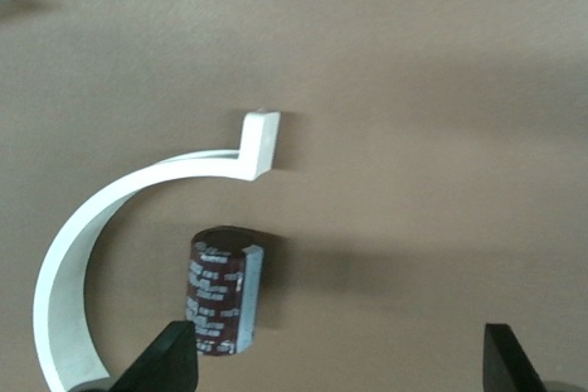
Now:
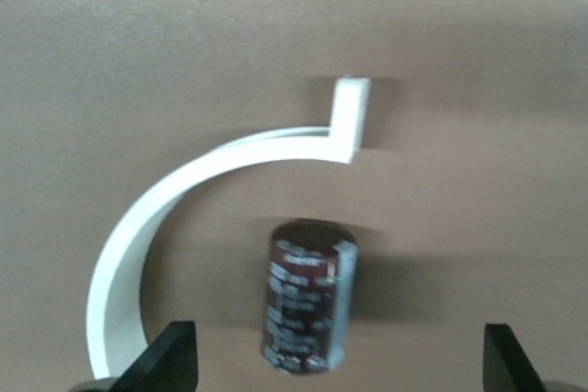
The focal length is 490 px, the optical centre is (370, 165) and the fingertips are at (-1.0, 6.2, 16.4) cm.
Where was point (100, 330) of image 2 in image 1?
[44, 318]
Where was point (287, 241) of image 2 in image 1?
[204, 243]
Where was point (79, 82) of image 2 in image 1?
[39, 106]
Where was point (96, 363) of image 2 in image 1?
[40, 347]
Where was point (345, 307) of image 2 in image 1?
[252, 299]
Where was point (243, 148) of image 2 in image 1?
[172, 165]
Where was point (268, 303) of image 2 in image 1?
[188, 294]
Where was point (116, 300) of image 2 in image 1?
[61, 292]
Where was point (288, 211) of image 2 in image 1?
[212, 218]
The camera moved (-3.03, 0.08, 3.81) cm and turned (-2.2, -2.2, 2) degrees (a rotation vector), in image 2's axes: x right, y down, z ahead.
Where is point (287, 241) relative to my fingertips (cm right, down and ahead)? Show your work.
Same point in image 1: (204, 243)
Lens distortion: small
Without the rotation = (204, 243) rotated by (2.2, 2.2, -2) degrees = (228, 228)
Disparity in x = 228 - 287 = -59 px
Pixels from centre = 228 - 370 = -142 px
Depth = (focal length · move right - pixels from centre · move ahead) / disparity = (490 · (-3.03) - (-142) · 3.81) / (-59) = (-1484.7 - (-541.02)) / (-59) = -943.68 / (-59) = 16.0 cm
Right of the camera = (x - centre x) · depth / focal length = (287 - 370) · 16.0 / 490 = -2.7 cm
Down from the camera = (y - centre y) · depth / focal length = (241 - 165) · 16.0 / 490 = 2.5 cm
From the fingertips = (right, down, depth) - fingertips = (-2.7, 2.5, 16.0) - (-1.0, 6.2, 16.4) = (-1.7, -3.7, -0.4) cm
Between the fingers? no
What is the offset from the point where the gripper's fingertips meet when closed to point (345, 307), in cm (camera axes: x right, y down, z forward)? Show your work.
Same point in image 1: (252, 299)
Lens distortion: small
Without the rotation = (252, 299) rotated by (2.2, 2.2, -2) degrees = (277, 282)
Disparity in x = 277 - 345 = -68 px
Pixels from centre = 277 - 370 = -93 px
Depth = (focal length · move right - pixels from centre · move ahead) / disparity = (490 · (-3.03) - (-93) · 3.81) / (-68) = (-1484.7 - (-354.33)) / (-68) = -1130.37 / (-68) = 16.6 cm
Right of the camera = (x - centre x) · depth / focal length = (345 - 370) · 16.6 / 490 = -0.8 cm
Down from the camera = (y - centre y) · depth / focal length = (307 - 165) · 16.6 / 490 = 4.8 cm
From the fingertips = (right, down, depth) - fingertips = (-0.8, 4.8, 16.6) - (-1.0, 6.2, 16.4) = (0.2, -1.4, 0.2) cm
Between the fingers? maybe
